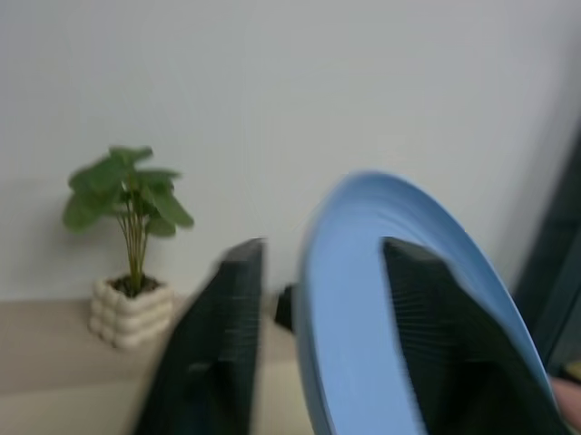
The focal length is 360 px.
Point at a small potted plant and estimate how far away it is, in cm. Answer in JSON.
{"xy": [132, 305], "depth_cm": 48.3}
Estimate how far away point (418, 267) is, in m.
0.080
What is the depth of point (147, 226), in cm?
51.2
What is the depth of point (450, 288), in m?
0.072
